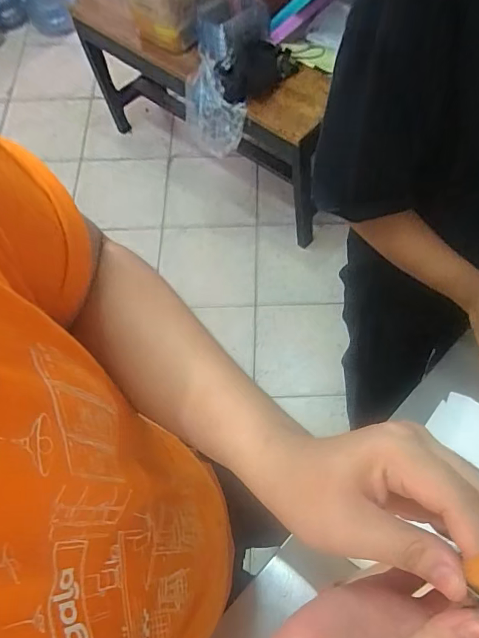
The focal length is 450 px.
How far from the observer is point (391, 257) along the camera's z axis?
0.680 m

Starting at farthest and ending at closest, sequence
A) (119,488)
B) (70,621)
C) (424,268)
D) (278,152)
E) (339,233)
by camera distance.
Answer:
(339,233), (278,152), (424,268), (119,488), (70,621)

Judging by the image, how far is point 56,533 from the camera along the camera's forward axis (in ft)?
0.813

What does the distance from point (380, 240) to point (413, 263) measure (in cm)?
5.7

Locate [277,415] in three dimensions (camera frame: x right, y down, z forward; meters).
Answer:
(0.027, 0.068, 0.292)

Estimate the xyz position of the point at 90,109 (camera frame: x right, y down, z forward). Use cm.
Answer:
(-64.5, -86.8, 269.7)

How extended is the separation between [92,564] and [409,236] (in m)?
0.567

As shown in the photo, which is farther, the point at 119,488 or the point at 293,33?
the point at 293,33

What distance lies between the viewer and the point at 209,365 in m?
0.322

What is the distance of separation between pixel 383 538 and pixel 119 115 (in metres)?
2.565

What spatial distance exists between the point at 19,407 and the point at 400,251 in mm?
564

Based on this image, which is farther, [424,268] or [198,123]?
[198,123]

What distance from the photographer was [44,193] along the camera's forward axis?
1.091 ft

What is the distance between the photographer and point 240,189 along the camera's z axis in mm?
2225

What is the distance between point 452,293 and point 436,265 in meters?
0.047

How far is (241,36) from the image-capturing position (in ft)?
6.203

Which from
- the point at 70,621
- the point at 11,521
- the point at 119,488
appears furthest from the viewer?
the point at 119,488

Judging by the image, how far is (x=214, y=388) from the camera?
11.90 inches

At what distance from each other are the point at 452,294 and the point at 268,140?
1.246m

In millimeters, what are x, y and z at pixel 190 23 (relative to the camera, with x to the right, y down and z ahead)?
(-115, -885, 1916)

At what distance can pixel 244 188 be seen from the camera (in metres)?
2.217

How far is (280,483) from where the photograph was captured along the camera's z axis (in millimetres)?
243

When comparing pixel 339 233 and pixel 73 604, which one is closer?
pixel 73 604
